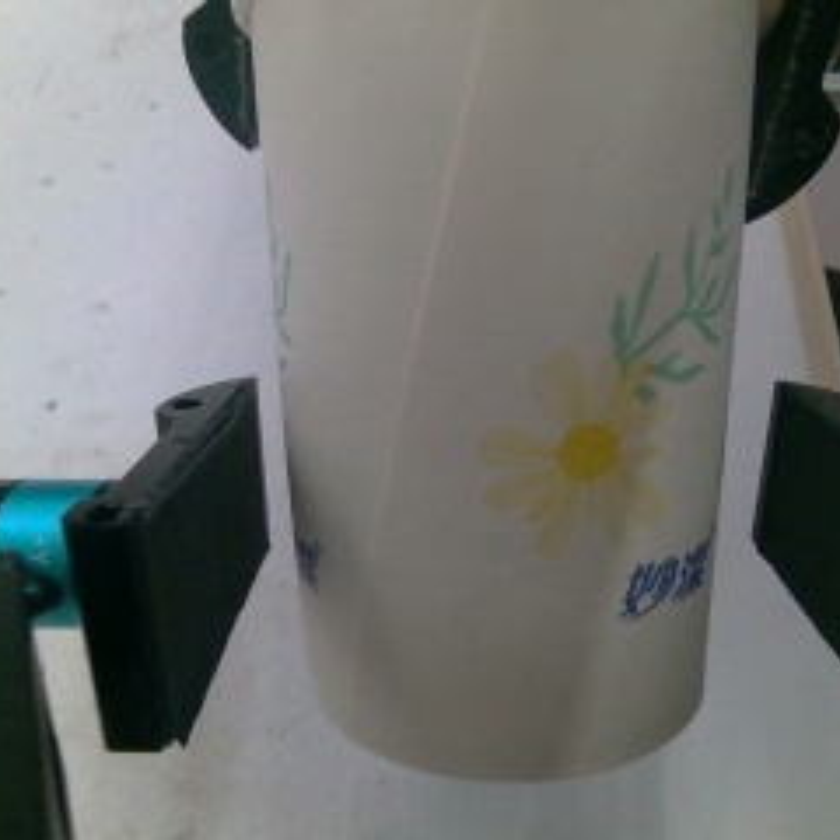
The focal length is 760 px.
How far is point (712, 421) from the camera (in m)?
0.075
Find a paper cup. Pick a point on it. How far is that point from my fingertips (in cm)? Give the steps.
Where the fingertips would meet: pixel (509, 469), depth ≈ 11.4 cm
Paper cup: pixel (509, 138), depth ≈ 6.1 cm
Ahead = object depth - fingertip depth = 6.1 - 11.4 = -5.3 cm
Right of the fingertips ≈ -0.4 cm
Down from the fingertips ≈ -3.0 cm
Distance = sqrt(ahead^2 + right^2 + down^2) = sqrt((-5.3)^2 + (-0.4)^2 + (-3.0)^2) = 6.1 cm
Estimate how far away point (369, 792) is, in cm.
15.6
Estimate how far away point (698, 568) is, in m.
0.080
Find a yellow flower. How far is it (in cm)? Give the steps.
Location: (575, 481)
Edges: (567, 354), (574, 526)
Size in the image = sqrt((574 - 567)^2 + (526 - 354)^2) = 172 px
True size ≈ 1.6 cm
Depth = focal length * true size / size in the image = 760 * 1.6 / 172 = 7.1 cm
